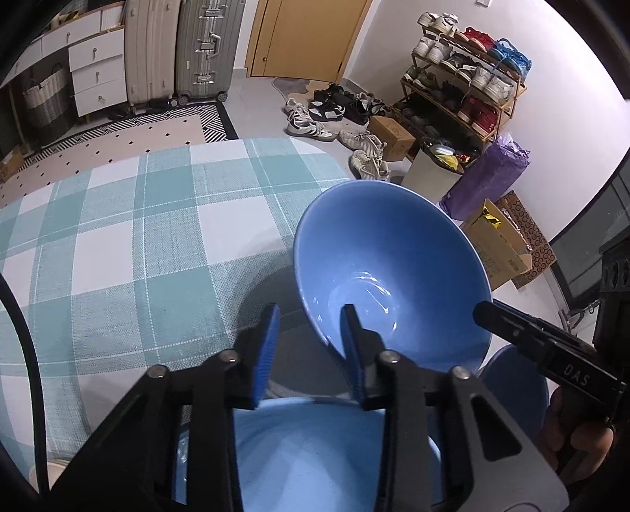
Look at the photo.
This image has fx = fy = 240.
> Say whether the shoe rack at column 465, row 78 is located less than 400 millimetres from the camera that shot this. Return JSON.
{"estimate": false}
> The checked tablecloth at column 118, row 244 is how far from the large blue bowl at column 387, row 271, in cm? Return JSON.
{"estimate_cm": 26.7}
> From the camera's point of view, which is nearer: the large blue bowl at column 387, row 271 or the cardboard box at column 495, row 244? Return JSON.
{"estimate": "large blue bowl"}
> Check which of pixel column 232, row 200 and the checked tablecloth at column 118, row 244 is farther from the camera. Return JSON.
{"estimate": "pixel column 232, row 200"}
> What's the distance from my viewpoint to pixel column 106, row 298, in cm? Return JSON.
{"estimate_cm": 15.8}
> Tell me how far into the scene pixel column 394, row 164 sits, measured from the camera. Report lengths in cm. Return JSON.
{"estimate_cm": 145.0}
